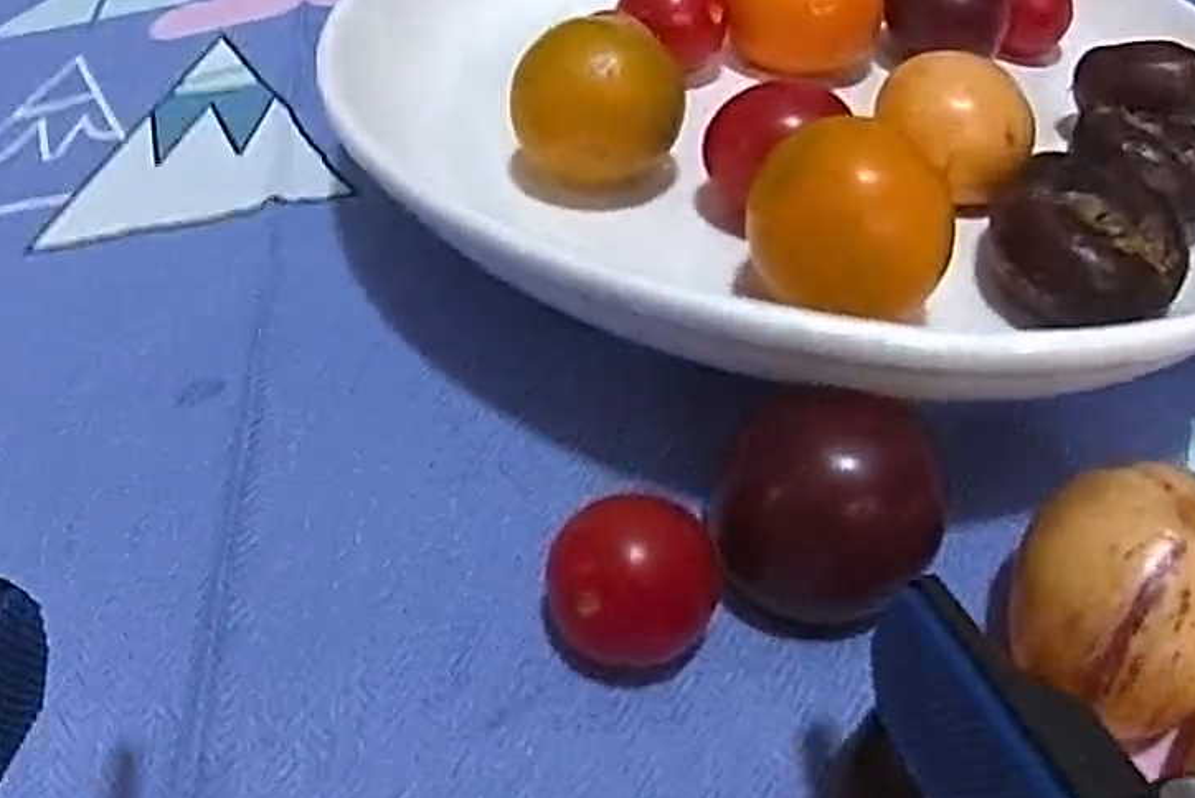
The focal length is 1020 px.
Operator: Nudge the dark plum a little rightward in the picture: are the small red tomato at x=632, y=579 and the dark plum then closer together or further apart?
1) closer together 2) further apart
Robot: 2
Operator: Taking error as where the robot ended minus where it should be, in image x increasing rightward: if it should be at the dark plum but ended at the small red tomato at x=632, y=579, is the error positive or negative?
1) positive 2) negative
Robot: 2
